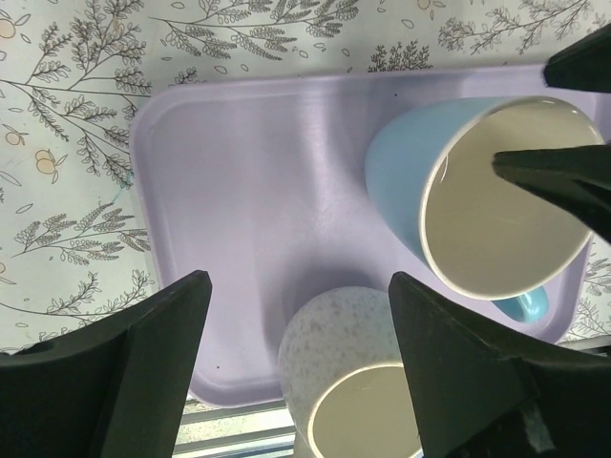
the light blue cup sideways distance from gripper (m) = right: 0.091
